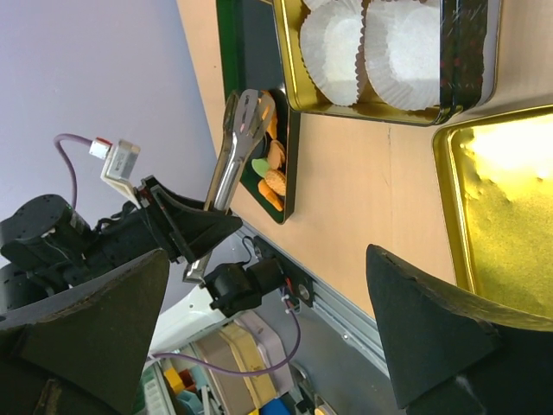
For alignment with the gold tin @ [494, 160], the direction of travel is right.
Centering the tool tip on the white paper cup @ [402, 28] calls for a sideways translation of 3.9 in right.
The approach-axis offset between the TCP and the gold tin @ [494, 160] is 3.8 in.
